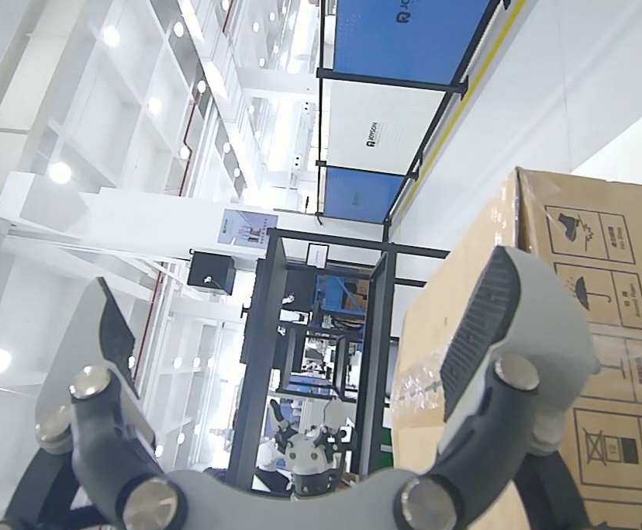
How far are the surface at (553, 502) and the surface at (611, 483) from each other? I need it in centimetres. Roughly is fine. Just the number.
14

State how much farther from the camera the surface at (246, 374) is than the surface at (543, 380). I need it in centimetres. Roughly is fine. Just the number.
84

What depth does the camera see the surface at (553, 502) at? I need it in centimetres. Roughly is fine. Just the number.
7

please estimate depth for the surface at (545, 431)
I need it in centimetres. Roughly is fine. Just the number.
8

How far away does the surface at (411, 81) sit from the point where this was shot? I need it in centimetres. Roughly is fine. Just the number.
278

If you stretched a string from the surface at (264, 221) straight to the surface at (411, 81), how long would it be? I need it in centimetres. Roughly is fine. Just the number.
190

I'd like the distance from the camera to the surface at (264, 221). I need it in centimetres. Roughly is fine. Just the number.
377

